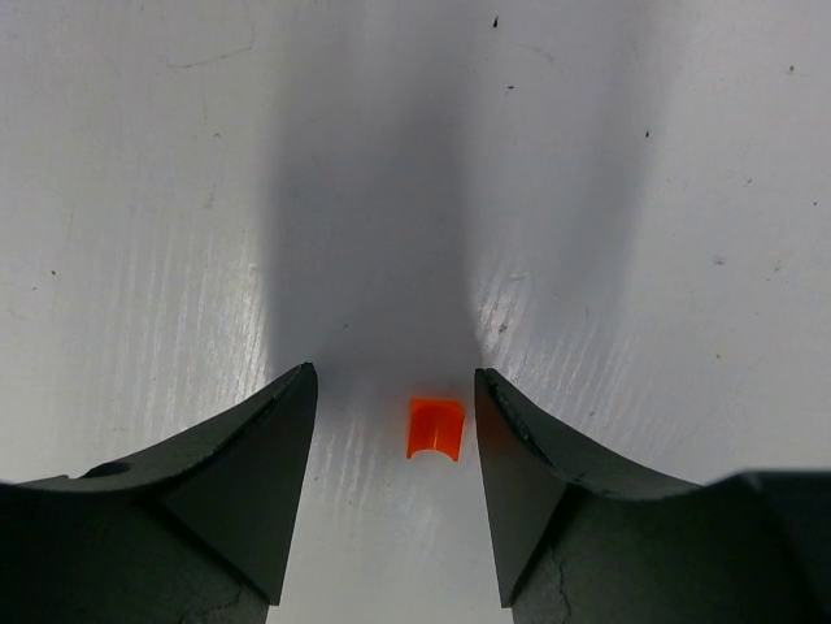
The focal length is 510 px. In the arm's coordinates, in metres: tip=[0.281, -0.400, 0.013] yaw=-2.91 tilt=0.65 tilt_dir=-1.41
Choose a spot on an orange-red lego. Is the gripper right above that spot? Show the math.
Orange-red lego: at (436, 419)
Spot straight below the gripper: (393, 372)
Error right in the image ~ 0.013 m
Error up in the image ~ -0.014 m
Image right, in the arm's axes = (cos(yaw), sin(yaw)) = (cos(-2.91), sin(-2.91)) = (-0.973, -0.230)
Image up, in the arm's axes = (-sin(yaw), cos(yaw)) = (0.230, -0.973)
Move = error right * image right + error up * image up = 0.013 * (-0.973, -0.230) + (-0.014) * (0.230, -0.973) = (-0.016, 0.011) m
New position = tip + move = (0.281, -0.400) + (-0.016, 0.011) = (0.265, -0.389) m
Distance to move = sqrt((-0.016)**2 + 0.011**2) = 0.019 m
Lined up (within 0.02 m)? 0.019 < 0.02, so yes
